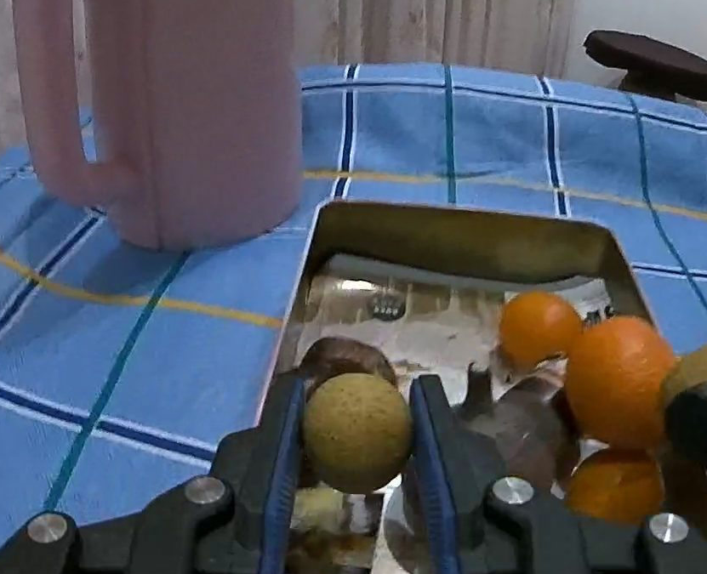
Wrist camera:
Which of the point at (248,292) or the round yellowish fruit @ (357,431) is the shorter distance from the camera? round yellowish fruit @ (357,431)
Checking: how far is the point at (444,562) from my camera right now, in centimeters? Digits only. 7.2
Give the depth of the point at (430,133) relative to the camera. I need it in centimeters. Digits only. 37.0
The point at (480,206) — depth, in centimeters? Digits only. 33.7
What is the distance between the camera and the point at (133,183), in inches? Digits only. 10.3
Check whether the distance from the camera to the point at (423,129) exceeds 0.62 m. Nope.
